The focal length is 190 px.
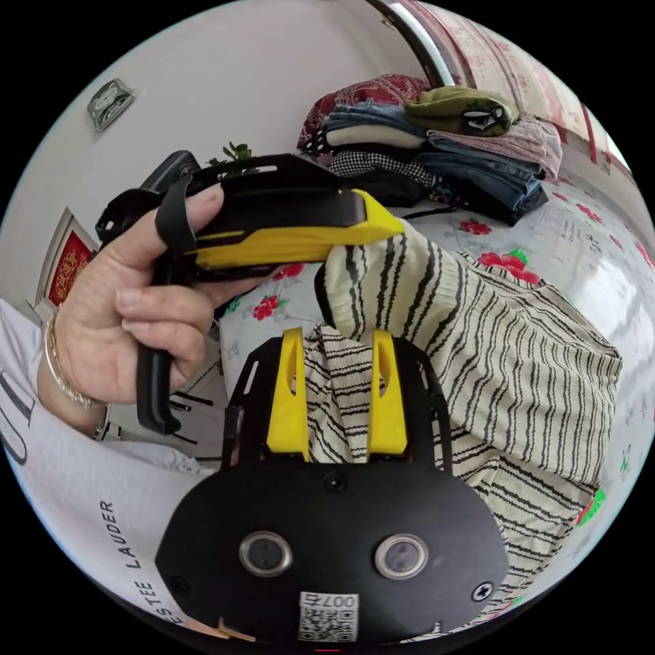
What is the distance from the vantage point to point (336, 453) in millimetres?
282

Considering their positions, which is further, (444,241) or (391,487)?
(444,241)

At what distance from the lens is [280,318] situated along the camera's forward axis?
1.775ft

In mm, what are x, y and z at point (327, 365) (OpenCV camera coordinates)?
(-5, 64, 384)

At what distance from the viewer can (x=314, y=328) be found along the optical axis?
0.451 m

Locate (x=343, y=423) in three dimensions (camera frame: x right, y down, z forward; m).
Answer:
(0.023, 0.151, 0.304)

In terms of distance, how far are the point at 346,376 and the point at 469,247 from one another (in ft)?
1.550

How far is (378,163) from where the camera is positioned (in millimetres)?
553

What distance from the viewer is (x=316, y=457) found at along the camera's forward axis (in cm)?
28.8

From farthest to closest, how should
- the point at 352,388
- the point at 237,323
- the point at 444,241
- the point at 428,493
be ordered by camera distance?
the point at 237,323
the point at 444,241
the point at 352,388
the point at 428,493

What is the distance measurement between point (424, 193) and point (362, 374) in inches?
29.57

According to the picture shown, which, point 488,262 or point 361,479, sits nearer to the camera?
point 361,479

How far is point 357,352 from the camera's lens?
36.6 cm

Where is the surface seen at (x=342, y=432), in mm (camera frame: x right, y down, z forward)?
(21, 166, 301)

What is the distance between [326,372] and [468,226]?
23.93 inches

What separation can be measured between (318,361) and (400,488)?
35.6cm

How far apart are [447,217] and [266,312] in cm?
68.4

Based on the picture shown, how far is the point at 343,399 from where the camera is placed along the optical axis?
0.327 meters

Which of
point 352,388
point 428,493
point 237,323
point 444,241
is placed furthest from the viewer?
point 237,323

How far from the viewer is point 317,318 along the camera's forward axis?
47.2 cm

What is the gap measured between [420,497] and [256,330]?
0.573 metres

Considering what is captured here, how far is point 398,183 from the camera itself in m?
0.585

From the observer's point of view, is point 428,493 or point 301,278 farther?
point 301,278
